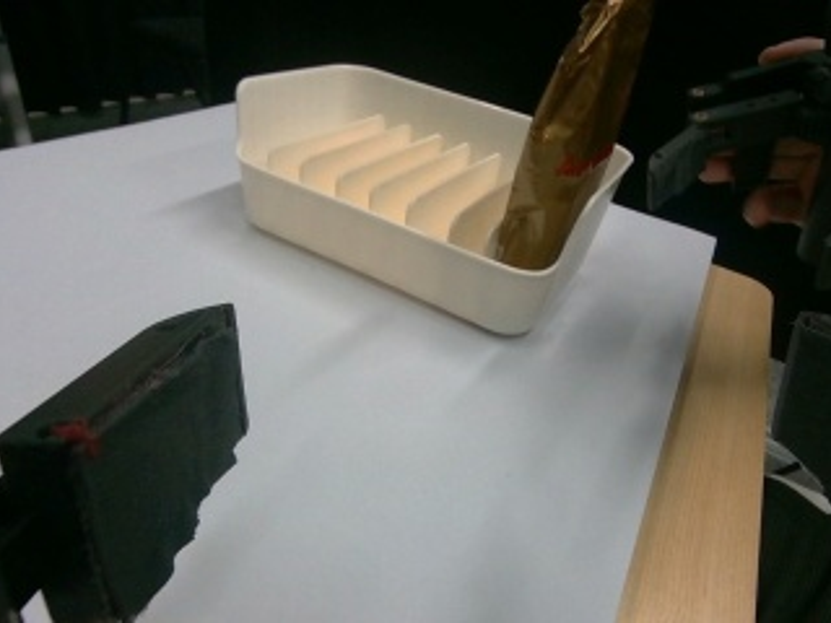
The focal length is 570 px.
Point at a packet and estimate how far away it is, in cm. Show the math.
Position in the image: (570, 144)
Opposite edges: (536, 116), (614, 145)
Apparent span = √((614 - 536)² + (145 - 116)²) = 83 px
True span ≈ 4.3 cm
Depth = focal length × true span / apparent span = 570 × 4.3 / 83 = 29.5 cm
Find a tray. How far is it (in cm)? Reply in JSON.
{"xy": [349, 234], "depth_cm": 33.8}
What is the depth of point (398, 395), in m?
0.277
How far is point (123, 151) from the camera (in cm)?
45.2
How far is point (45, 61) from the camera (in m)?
1.972
